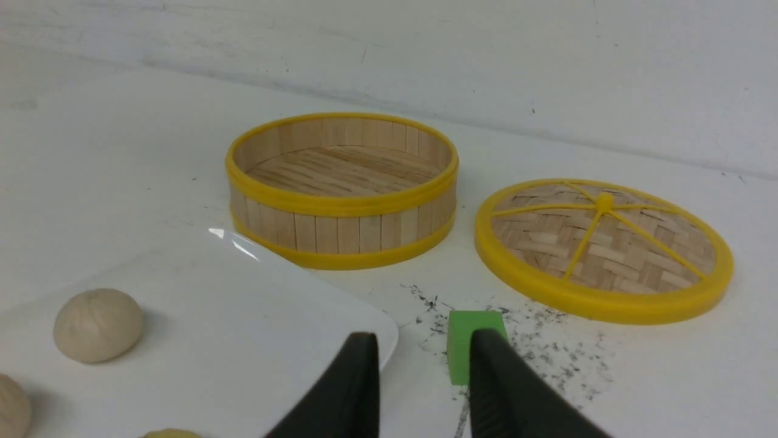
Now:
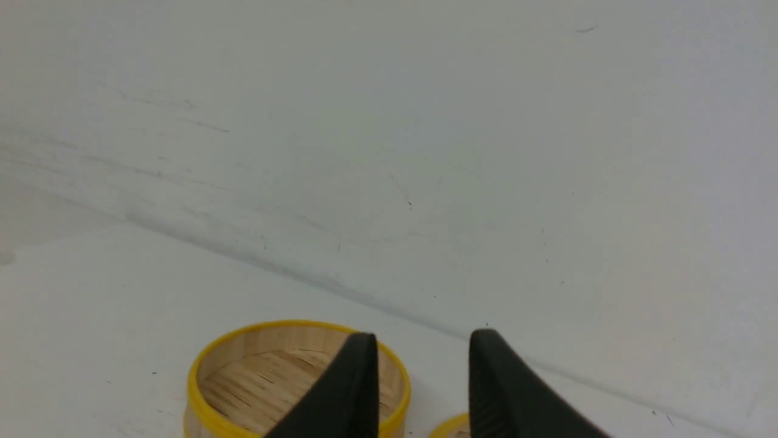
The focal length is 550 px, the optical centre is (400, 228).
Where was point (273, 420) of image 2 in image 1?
[321, 199]
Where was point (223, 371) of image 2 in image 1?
[264, 166]
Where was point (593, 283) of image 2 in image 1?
[653, 39]
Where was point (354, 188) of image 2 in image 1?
out of view
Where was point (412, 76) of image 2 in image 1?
out of view
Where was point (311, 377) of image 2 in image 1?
[355, 165]
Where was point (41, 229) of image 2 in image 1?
[58, 80]
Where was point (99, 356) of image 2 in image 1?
[136, 171]
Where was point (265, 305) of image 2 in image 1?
hidden
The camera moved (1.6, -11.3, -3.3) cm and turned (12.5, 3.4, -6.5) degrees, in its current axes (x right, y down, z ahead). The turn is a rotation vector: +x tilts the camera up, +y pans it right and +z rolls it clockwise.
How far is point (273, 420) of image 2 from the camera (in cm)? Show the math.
Match in image 1: (321, 199)
Lens distortion: small
With the camera's turn undone = (321, 199) rotated by (-12.5, -3.4, 6.5) degrees = (283, 309)
Shift in y = 309 - 420 = -111 px
Pixels from centre = 309 - 228 = 81 px
Depth = (focal length · move down - pixels from centre · move ahead) / shift = (550 · (-11.3) - 81 · (-3.3)) / (-111) = (-6215 - (-267.3)) / (-111) = -5947.7 / (-111) = 53.6 cm
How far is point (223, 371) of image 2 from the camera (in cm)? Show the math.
Match in image 1: (264, 166)
Lens distortion: small
With the camera's turn undone = (264, 166) rotated by (-12.5, -3.4, 6.5) degrees = (231, 269)
Shift in y = 269 - 371 = -102 px
Pixels from centre = 269 - 228 = 41 px
Depth = (focal length · move down - pixels from centre · move ahead) / shift = (550 · (-11.3) - 41 · (-3.3)) / (-102) = (-6215 - (-135.3)) / (-102) = -6079.7 / (-102) = 59.6 cm
